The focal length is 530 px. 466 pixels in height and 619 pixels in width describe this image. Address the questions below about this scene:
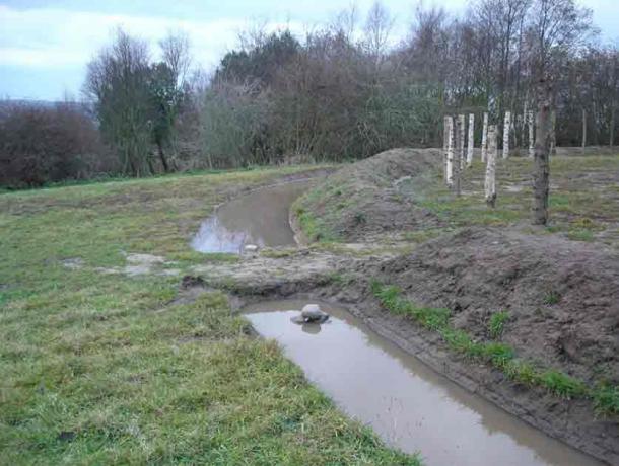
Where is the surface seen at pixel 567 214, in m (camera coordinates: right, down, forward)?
(5.82, -0.42, 11.84)

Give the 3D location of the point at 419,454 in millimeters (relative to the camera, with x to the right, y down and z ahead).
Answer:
(870, 1752, 4152)

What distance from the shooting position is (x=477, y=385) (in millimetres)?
5262

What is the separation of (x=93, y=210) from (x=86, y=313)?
32.5 ft

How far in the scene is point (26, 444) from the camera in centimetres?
414

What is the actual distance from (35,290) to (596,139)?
32343 mm

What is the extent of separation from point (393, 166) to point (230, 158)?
12.3 m

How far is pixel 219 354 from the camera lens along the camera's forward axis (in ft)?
18.2

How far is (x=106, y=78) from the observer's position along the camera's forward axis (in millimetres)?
30672

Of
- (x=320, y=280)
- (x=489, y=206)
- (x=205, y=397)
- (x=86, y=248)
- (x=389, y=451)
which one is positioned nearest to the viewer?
(x=389, y=451)

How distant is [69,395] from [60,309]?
2699 mm

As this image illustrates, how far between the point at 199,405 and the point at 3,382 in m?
2.05

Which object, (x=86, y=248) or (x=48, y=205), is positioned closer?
(x=86, y=248)

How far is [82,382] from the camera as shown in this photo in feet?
16.5

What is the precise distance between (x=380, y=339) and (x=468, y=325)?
3.72ft

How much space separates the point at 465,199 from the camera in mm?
14336

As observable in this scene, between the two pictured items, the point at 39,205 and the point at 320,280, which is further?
the point at 39,205

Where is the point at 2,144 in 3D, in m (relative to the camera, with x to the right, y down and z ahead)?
(-14.19, -4.10, 24.28)

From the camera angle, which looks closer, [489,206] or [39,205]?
[489,206]

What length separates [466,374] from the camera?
5.45 meters

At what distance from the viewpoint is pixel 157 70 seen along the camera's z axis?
3262cm

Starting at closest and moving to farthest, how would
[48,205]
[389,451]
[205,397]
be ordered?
[389,451], [205,397], [48,205]

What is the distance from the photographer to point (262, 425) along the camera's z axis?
4.27 m
